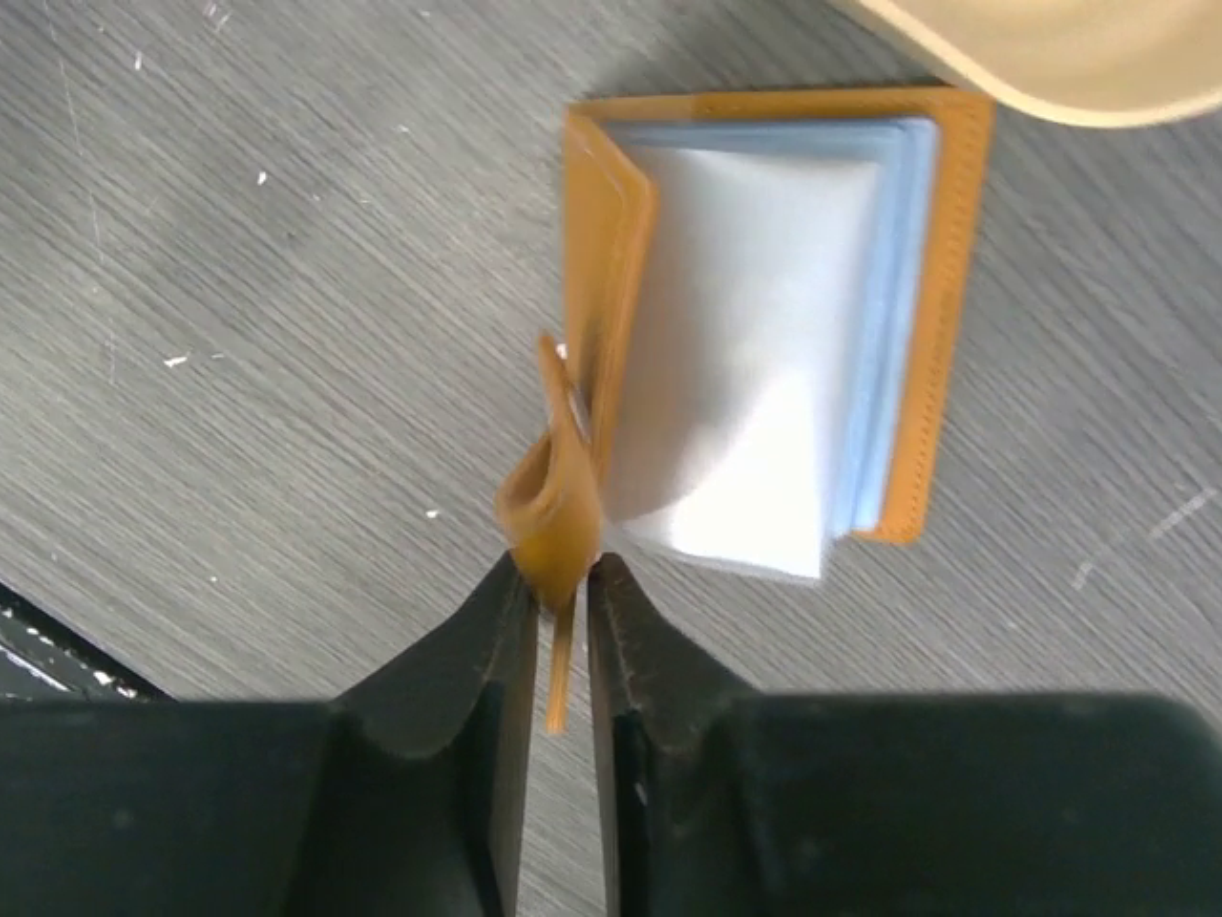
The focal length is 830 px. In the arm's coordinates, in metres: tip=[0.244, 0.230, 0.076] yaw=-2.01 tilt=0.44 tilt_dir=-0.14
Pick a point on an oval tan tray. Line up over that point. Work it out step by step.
Oval tan tray: pixel (1087, 62)
Where the gripper would land: (597, 424)
Offset right in the picture ≈ 0.089 m
Offset up in the picture ≈ 0.084 m
Picture right, in the arm's axes = (cos(yaw), sin(yaw)) = (cos(-2.01), sin(-2.01)) = (-0.425, -0.905)
Picture up, in the arm's axes = (-sin(yaw), cos(yaw)) = (0.905, -0.425)
Move = offset right × picture right + offset up × picture up = 0.089 × (-0.425, -0.905) + 0.084 × (0.905, -0.425) = (0.038, -0.116) m
Target = tip + move = (0.244, 0.230) + (0.038, -0.116) = (0.282, 0.114) m
Distance to move = √(0.038² + (-0.116)²) = 0.122 m
Already lined up (within 0.02 m)? 0.122 ≥ 0.02, so no
